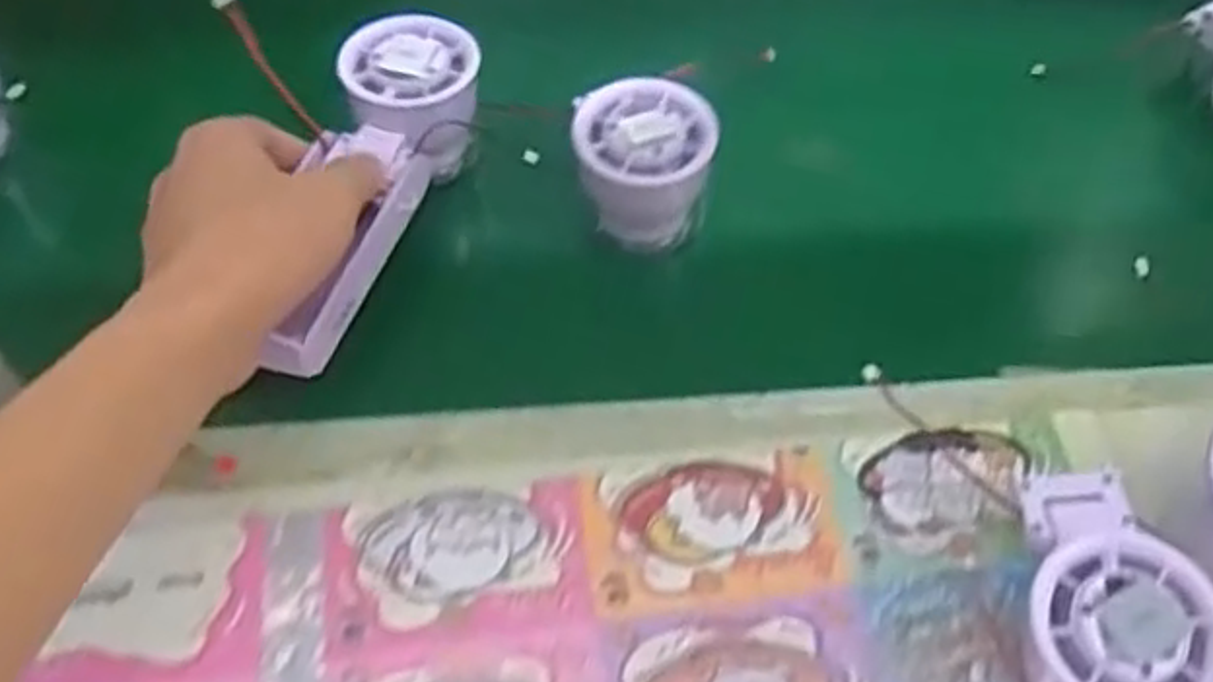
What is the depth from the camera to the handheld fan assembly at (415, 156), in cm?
48.3
